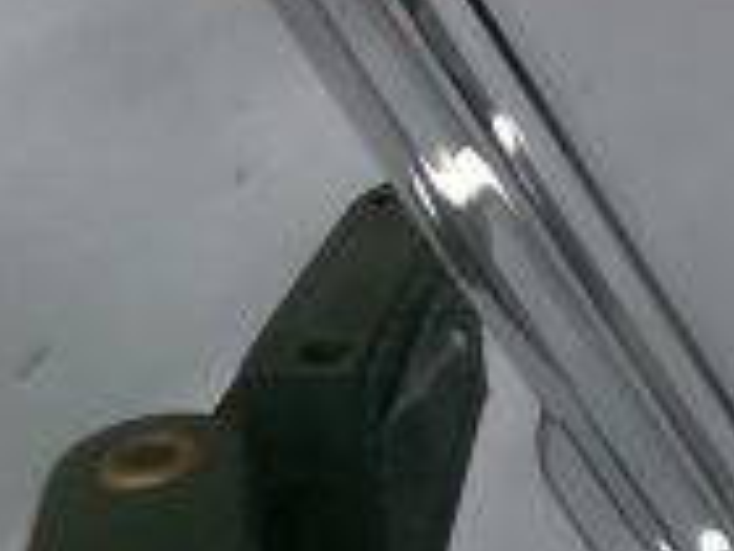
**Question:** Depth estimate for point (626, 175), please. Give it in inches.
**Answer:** 6.7 in

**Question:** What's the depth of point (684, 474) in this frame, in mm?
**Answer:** 158 mm

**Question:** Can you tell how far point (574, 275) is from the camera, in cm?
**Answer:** 16.6 cm

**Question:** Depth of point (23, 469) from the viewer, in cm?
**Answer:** 16.0 cm

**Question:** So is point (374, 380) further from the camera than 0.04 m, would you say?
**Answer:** Yep

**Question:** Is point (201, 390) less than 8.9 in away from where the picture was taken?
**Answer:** Yep

